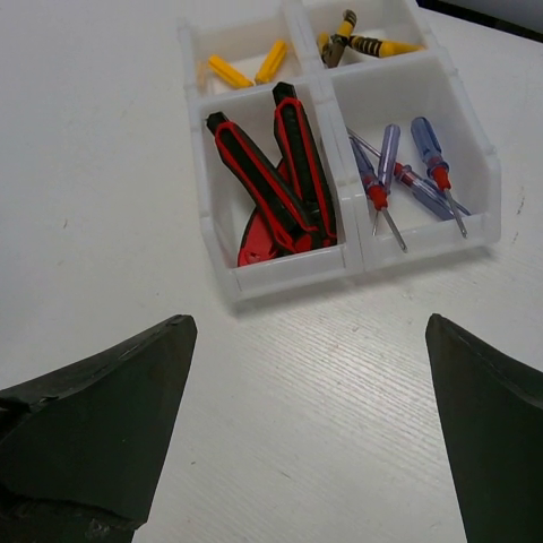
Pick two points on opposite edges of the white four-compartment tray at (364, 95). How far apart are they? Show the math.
Actual size ≈ 23.9 cm
Edge pixels: (195, 165), (469, 103)
Size in the image = √((469 - 195)² + (165 - 103)²) = 281 px
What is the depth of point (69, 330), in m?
0.403
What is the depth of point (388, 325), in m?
0.382
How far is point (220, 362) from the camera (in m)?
0.379
